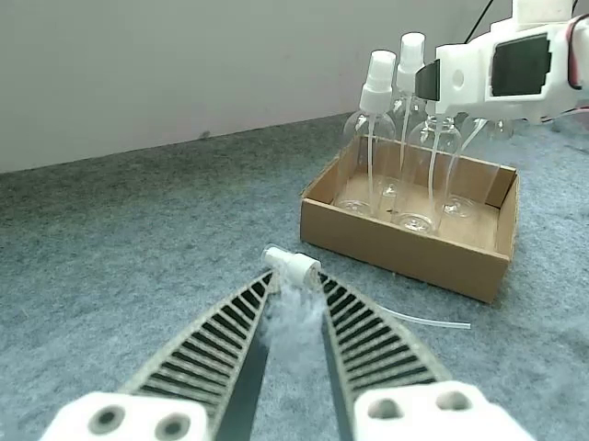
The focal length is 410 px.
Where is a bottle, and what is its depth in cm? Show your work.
Pixel: (369, 130)
Edges: (344, 128), (394, 136)
Span in pixels = √((394 - 344)² + (136 - 128)²) = 51 px
True span ≈ 4.1 cm
Depth = focal length · true span / span in pixels = 410 · 4.1 / 51 = 33.0 cm
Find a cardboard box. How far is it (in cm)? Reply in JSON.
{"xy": [465, 259], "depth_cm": 28.6}
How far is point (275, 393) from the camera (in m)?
0.228
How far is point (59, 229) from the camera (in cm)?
33.4
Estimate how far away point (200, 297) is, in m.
0.283
